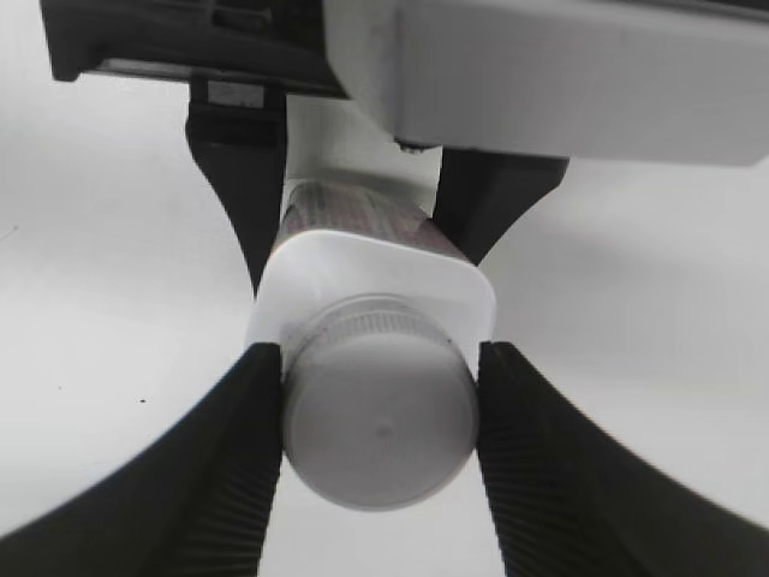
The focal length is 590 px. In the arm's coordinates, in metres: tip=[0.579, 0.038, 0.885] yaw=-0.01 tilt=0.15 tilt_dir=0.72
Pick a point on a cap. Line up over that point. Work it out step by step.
Cap: pixel (379, 415)
Spot straight below the gripper: (381, 390)
Error right in the image ≈ -0.002 m
Error up in the image ≈ 0.003 m
Image right, in the arm's axes = (cos(yaw), sin(yaw)) = (cos(-0.01), sin(-0.01)) = (1.000, -0.010)
Image up, in the arm's axes = (-sin(yaw), cos(yaw)) = (0.010, 1.000)
Move = error right × image right + error up × image up = -0.002 × (1.000, -0.010) + 0.003 × (0.010, 1.000) = (-0.002, 0.003) m
Goal = tip + move = (0.579, 0.038) + (-0.002, 0.003) = (0.577, 0.041) m
Distance to move = √((-0.002)² + 0.003²) = 0.004 m
Lined up already (within 0.02 m)? 0.004 < 0.02, so yes
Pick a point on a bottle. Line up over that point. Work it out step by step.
Bottle: pixel (349, 259)
Spot straight below the gripper: (381, 390)
Error right in the image ≈ -0.005 m
Error up in the image ≈ 0.023 m
Image right, in the arm's axes = (cos(yaw), sin(yaw)) = (cos(-0.01), sin(-0.01)) = (1.000, -0.010)
Image up, in the arm's axes = (-sin(yaw), cos(yaw)) = (0.010, 1.000)
Move = error right × image right + error up × image up = -0.005 × (1.000, -0.010) + 0.023 × (0.010, 1.000) = (-0.005, 0.023) m
Goal = tip + move = (0.579, 0.038) + (-0.005, 0.023) = (0.574, 0.061) m
Distance to move = √((-0.005)² + 0.023²) = 0.024 m
Lined up already (within 0.02 m)? 0.024 ≥ 0.02, so no
